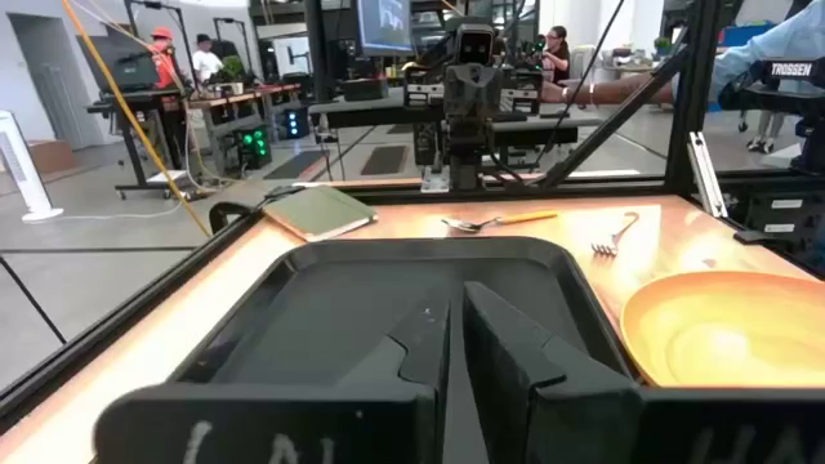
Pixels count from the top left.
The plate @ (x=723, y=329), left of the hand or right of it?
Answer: right
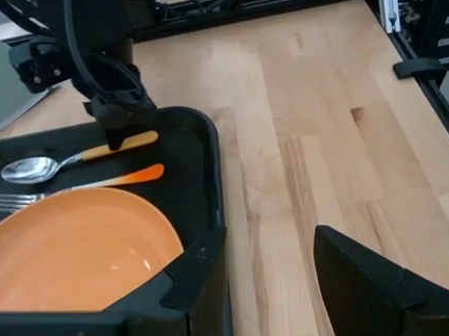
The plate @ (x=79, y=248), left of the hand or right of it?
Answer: left
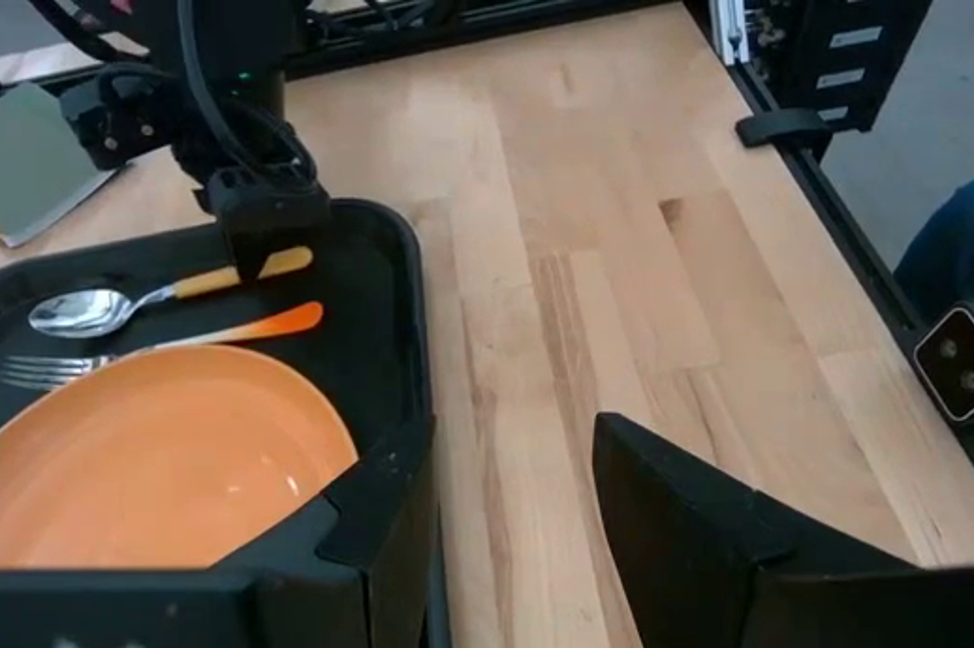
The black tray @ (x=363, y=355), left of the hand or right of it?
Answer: left
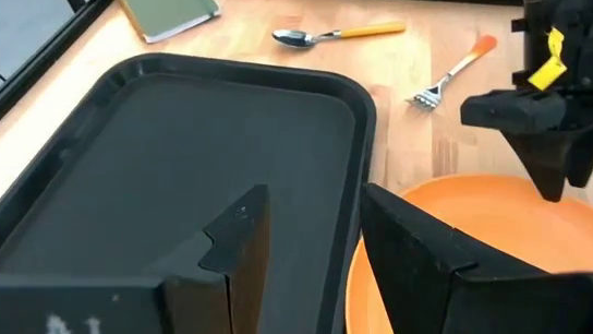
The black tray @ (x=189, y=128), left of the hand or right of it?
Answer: left
